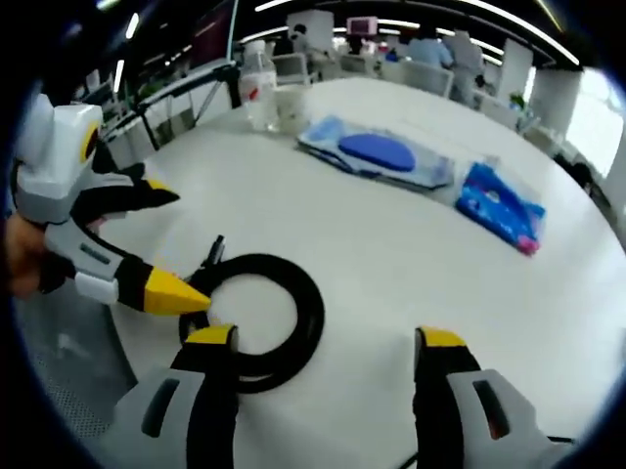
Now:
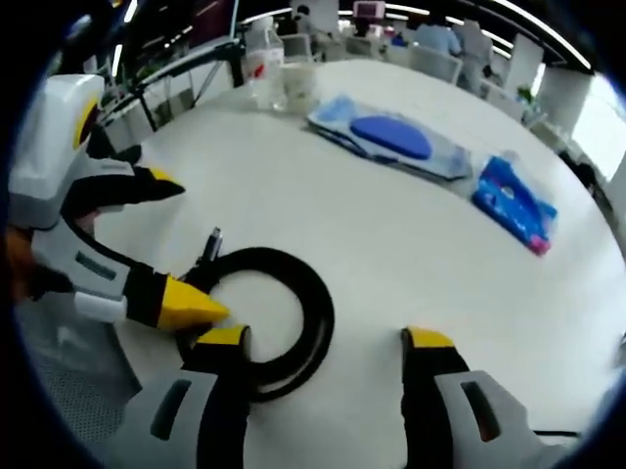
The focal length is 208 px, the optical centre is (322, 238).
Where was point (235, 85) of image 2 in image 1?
[233, 106]
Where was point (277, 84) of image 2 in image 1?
[270, 106]
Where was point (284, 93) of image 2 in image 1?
[277, 114]
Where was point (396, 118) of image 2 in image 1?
[383, 135]
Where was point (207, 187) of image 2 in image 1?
[206, 203]
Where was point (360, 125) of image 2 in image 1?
[347, 143]
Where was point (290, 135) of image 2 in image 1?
[282, 154]
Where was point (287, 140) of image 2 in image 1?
[279, 159]
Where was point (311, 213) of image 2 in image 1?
[299, 225]
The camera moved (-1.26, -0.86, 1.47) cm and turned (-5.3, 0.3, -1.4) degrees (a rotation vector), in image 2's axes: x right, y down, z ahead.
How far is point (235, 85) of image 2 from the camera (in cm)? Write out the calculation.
In image 1: (233, 106)
Lens distortion: too large to triangulate
Estimated depth: about 53.0 cm
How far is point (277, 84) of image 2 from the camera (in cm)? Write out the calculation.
In image 1: (270, 106)
Lens distortion: too large to triangulate
Estimated depth: about 25.4 cm
